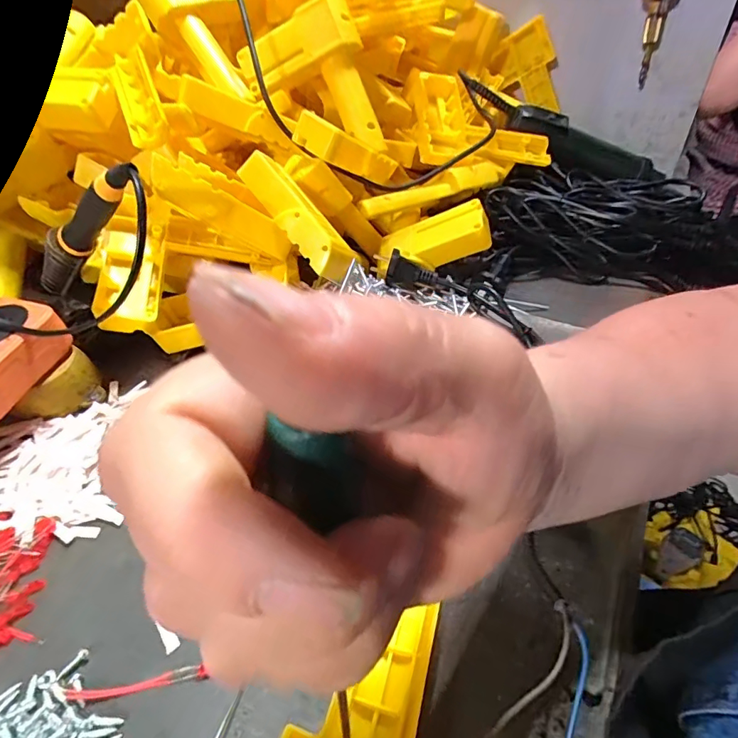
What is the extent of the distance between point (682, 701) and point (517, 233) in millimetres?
409

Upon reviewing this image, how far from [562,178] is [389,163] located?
0.732 feet

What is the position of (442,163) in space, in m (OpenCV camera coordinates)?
(0.079, -0.219, 0.493)

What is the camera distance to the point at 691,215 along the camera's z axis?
19.85 inches

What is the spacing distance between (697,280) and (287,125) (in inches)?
17.45

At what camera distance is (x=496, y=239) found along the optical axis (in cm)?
48.5

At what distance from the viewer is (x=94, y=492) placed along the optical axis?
0.285 m

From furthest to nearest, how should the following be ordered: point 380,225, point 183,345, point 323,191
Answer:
1. point 380,225
2. point 323,191
3. point 183,345

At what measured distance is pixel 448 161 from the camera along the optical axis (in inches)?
18.92

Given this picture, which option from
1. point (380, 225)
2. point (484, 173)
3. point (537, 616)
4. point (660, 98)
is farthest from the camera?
point (660, 98)

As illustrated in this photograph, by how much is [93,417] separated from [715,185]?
133.3cm

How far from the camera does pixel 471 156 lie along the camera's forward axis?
47.5 cm

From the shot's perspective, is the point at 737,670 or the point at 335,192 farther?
the point at 335,192

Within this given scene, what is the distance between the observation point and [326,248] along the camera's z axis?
13.92 inches

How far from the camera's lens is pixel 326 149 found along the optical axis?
0.389 metres

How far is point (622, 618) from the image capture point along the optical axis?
0.214 m

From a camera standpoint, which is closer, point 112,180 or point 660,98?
point 112,180

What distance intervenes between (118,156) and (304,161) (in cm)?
19.7

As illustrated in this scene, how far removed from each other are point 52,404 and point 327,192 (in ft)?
0.910

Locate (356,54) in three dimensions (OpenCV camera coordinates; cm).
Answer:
(-1.2, -30.8, 45.2)

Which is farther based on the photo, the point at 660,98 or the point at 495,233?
the point at 660,98

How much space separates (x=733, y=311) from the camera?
237mm

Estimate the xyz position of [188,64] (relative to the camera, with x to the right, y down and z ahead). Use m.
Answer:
(-0.176, -0.298, 0.452)
